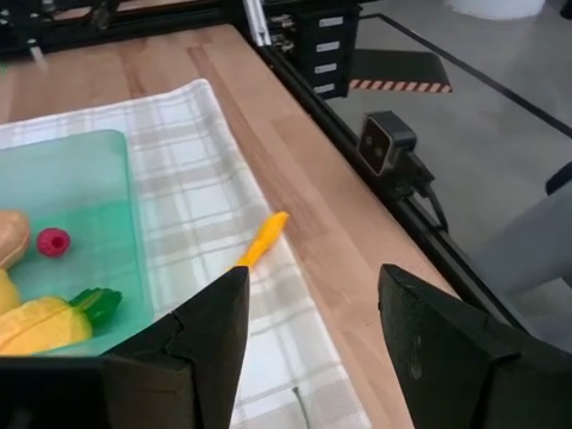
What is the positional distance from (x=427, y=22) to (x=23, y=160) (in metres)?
3.301

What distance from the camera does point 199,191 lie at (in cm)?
35.3

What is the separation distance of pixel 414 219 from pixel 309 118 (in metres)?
0.184

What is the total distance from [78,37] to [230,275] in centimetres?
62.3

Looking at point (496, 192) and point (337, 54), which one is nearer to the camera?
point (337, 54)

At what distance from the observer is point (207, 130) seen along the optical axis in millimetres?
417

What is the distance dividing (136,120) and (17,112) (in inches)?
6.10

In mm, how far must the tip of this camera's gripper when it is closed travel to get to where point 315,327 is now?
157

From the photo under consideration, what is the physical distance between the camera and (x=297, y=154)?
1.319ft

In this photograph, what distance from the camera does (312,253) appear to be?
0.311 metres

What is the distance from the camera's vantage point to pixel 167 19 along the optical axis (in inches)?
23.99

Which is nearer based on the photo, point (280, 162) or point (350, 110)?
point (280, 162)

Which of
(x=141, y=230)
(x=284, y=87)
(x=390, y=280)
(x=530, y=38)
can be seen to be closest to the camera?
(x=390, y=280)

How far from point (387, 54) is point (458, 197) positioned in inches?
52.15

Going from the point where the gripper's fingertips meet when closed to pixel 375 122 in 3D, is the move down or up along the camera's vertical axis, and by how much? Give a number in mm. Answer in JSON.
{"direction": "up", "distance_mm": 102}

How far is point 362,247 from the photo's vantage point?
316mm

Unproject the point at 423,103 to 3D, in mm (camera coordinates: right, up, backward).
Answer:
(752, 611, -2143)

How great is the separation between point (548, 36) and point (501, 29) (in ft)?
1.048

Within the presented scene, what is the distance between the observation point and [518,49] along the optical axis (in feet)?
8.733

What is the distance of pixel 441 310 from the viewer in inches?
3.04

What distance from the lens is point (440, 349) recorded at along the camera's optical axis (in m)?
0.070

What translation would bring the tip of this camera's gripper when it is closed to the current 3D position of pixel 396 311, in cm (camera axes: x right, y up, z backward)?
(1.7, -0.1, 2.6)

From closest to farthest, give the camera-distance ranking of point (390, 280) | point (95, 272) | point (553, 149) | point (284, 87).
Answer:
point (390, 280) < point (95, 272) < point (284, 87) < point (553, 149)

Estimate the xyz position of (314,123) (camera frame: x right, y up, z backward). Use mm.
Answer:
(31, 104, -444)

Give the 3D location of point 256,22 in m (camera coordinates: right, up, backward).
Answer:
(-0.044, 0.287, -0.576)

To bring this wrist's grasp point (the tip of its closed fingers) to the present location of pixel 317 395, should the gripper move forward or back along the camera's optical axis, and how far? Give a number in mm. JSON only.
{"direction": "forward", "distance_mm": 117}

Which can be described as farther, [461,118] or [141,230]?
[461,118]
